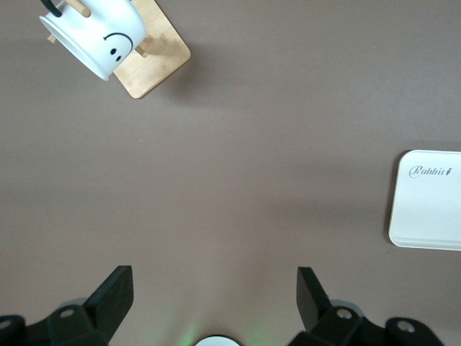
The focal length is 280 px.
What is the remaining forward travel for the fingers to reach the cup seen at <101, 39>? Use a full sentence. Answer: In the gripper's forward direction, the gap from the tips to the cup seen at <101, 39> measures 17.9 cm.
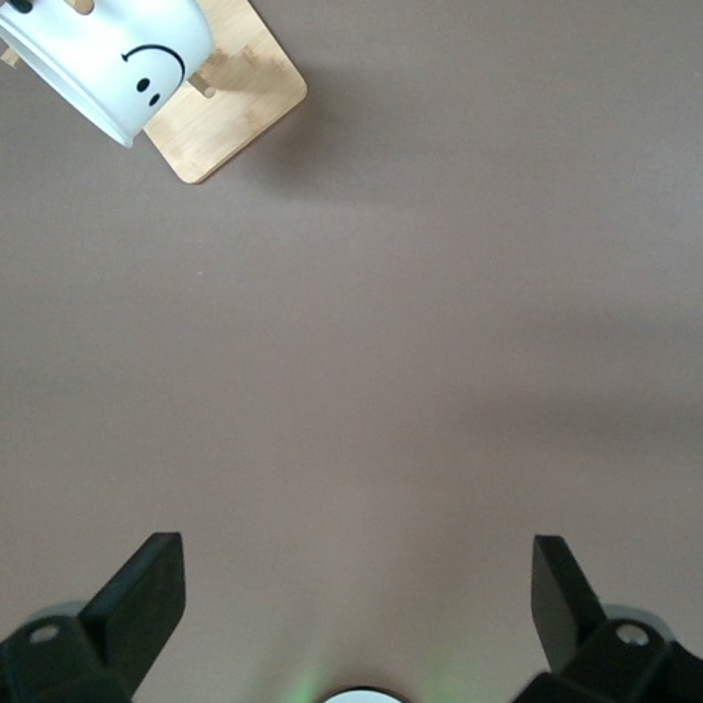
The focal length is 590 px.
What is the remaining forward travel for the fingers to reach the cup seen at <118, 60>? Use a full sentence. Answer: In the gripper's forward direction, the gap from the tips to the cup seen at <118, 60> measures 17.5 cm.
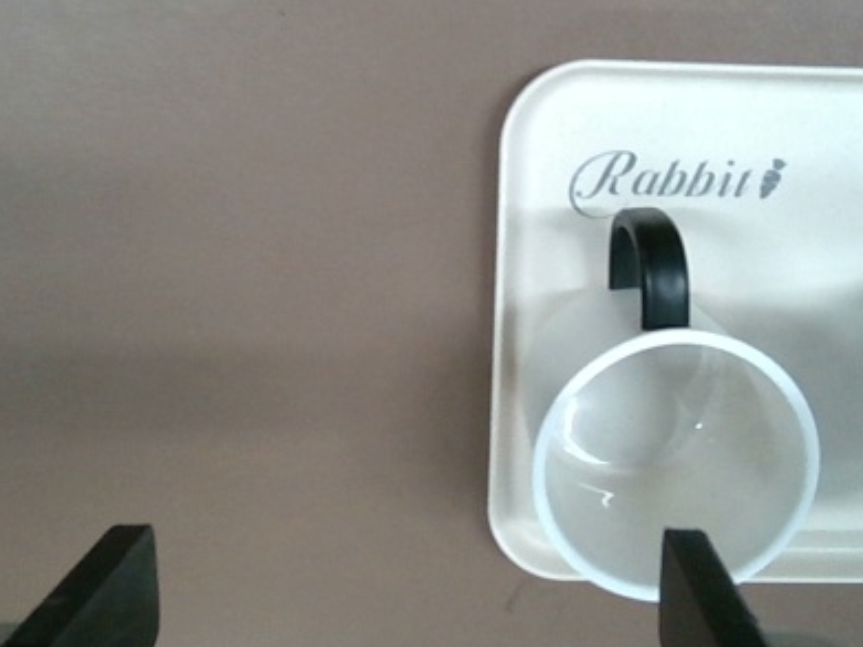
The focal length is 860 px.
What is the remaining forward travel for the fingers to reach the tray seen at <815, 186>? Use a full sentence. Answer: In the gripper's forward direction, the gap from the tips to the tray seen at <815, 186> measures 19.3 cm.
